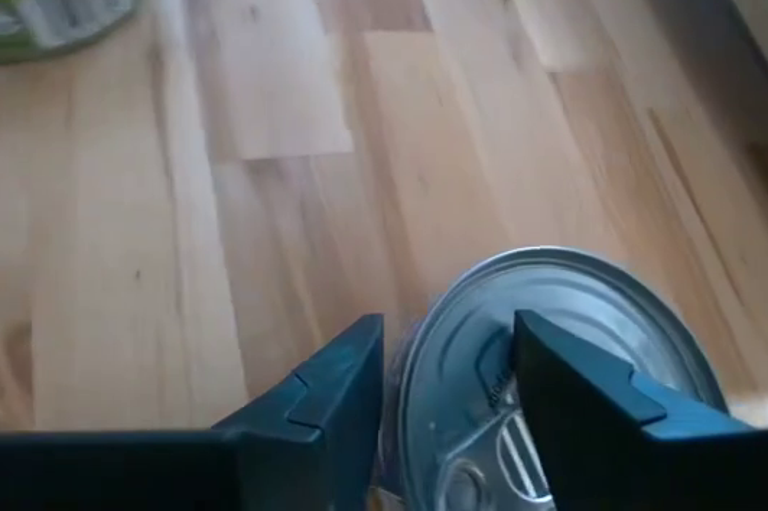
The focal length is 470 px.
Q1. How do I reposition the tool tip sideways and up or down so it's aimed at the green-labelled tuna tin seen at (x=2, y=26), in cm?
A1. 12.3 centimetres left, 6.9 centimetres up.

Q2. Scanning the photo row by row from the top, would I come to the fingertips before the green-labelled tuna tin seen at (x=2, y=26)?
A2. No.

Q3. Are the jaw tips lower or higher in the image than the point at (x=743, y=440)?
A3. Higher.

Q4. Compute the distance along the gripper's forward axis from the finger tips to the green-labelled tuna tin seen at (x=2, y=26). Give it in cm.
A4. Approximately 4.5 centimetres.

